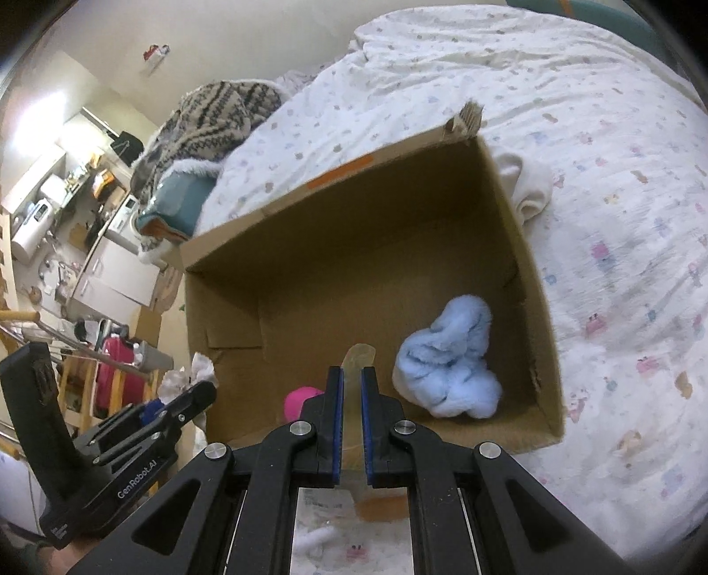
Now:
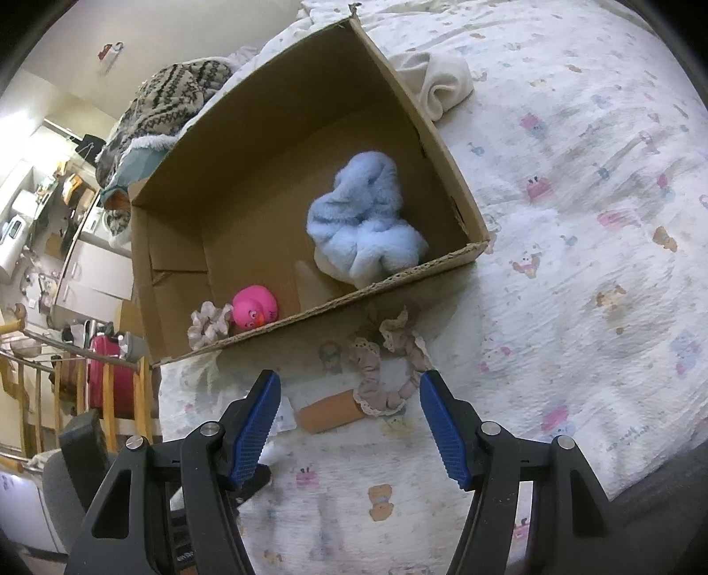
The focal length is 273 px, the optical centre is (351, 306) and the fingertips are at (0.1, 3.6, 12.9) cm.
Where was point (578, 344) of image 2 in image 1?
[596, 478]
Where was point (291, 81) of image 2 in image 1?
[392, 186]
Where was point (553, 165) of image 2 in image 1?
[612, 303]
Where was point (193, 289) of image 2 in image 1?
[249, 368]
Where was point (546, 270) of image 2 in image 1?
[587, 414]
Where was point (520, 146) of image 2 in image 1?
[588, 279]
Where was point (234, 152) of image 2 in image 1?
[309, 239]
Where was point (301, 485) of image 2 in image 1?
[350, 558]
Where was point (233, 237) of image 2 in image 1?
[296, 322]
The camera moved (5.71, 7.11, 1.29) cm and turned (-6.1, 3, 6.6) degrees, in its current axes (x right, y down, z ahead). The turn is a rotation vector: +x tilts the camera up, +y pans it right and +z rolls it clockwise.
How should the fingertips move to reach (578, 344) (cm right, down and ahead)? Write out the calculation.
In image 1: (596, 478)
Lens distortion: too large to triangulate
Depth by eye ≈ 11.6 cm
Right of the camera ≈ 13.1 cm
Down from the camera ≈ 2.2 cm
From the fingertips = (right, down, depth) − fingertips = (13.1, 2.2, 11.6) − (0.1, 3.6, 12.9) = (13.0, -1.4, -1.3) cm
Would the fingertips close on that exact spot? no
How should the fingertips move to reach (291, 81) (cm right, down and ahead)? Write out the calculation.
In image 1: (392, 186)
Lens distortion: too large to triangulate
Depth by eye ≈ 15.6 cm
Right of the camera ≈ -4.7 cm
Down from the camera ≈ -17.7 cm
From the fingertips = (right, down, depth) − fingertips = (-4.7, -17.7, 15.6) − (0.1, 3.6, 12.9) = (-4.8, -21.3, 2.7) cm
Would the fingertips close on that exact spot? no
